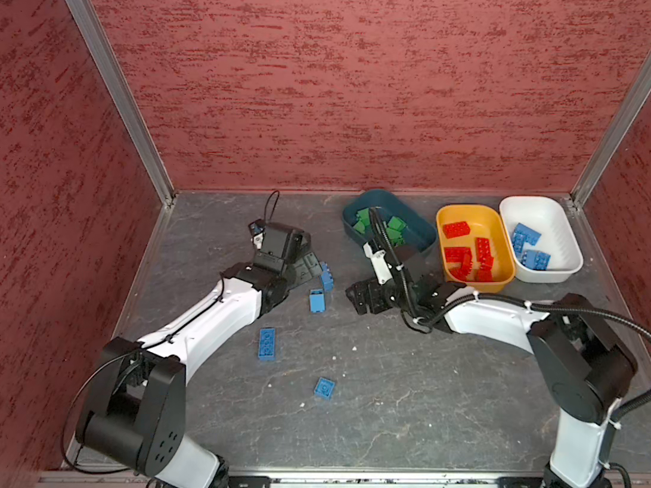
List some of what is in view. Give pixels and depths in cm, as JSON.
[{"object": "blue brick near teal bin", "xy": [267, 337], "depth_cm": 94.0}, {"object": "blue long brick", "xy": [324, 387], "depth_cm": 87.5}, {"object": "red long brick", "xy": [458, 229], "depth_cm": 112.7}]
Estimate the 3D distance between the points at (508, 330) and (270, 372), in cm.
53.2
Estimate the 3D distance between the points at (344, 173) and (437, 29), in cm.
45.7
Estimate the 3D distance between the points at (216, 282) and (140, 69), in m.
0.520
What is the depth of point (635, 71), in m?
0.977
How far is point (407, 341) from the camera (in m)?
0.955
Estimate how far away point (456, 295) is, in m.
0.687
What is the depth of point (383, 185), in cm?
124.9
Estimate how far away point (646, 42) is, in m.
0.928
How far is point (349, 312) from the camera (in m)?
1.002
